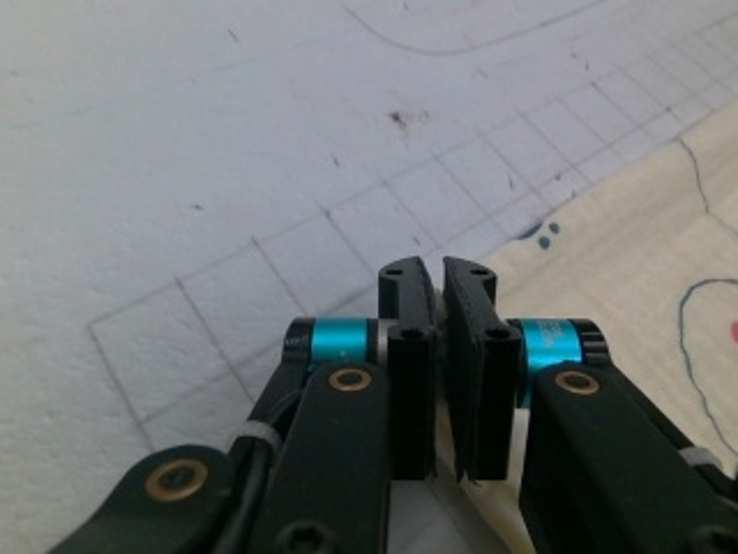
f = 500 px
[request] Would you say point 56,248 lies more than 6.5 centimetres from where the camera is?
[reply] yes
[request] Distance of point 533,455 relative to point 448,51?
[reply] 14.6 centimetres
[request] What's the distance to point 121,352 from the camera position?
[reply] 10.4 centimetres
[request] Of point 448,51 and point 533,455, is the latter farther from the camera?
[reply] no
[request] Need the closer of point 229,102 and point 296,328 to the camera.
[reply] point 296,328
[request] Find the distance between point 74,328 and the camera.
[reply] 10.4 centimetres
